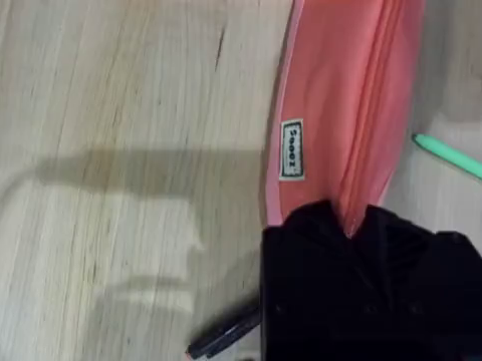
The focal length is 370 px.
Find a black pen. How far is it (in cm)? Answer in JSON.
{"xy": [225, 336], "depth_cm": 24.0}
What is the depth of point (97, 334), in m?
0.24
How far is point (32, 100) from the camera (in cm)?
23.8
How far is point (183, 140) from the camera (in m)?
0.25
